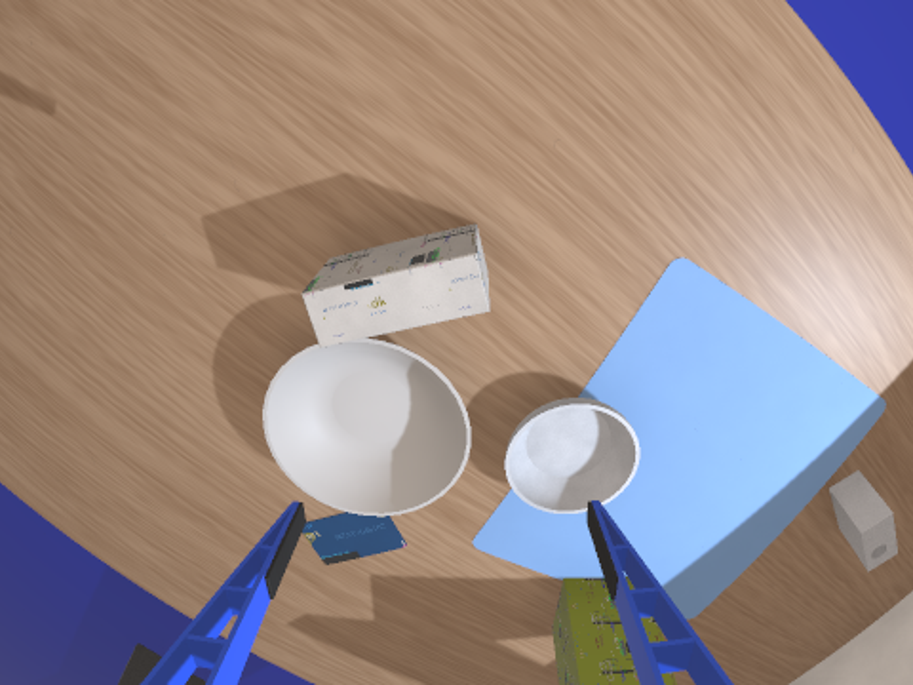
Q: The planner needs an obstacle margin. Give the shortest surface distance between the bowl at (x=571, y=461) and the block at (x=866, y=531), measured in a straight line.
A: 22.3 cm
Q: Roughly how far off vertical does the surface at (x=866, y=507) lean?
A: 0 deg
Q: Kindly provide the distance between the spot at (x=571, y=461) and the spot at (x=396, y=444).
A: 13.8 cm
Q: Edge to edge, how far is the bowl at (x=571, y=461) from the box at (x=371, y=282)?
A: 9.9 cm
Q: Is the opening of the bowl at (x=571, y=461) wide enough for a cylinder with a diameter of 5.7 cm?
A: Yes
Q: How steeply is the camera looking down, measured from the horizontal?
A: 65 deg
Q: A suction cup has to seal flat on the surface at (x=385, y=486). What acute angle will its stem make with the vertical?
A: 51 deg
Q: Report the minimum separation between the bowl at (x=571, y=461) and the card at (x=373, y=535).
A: 11.8 cm
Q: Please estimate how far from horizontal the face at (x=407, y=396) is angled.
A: 2 deg
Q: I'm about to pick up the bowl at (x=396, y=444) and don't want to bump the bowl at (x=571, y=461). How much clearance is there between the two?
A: 3.0 cm
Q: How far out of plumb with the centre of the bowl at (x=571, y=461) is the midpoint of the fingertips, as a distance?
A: 15.7 cm
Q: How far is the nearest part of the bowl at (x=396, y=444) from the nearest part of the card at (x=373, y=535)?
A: 4.0 cm
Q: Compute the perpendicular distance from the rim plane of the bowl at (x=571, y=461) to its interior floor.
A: 2.6 cm
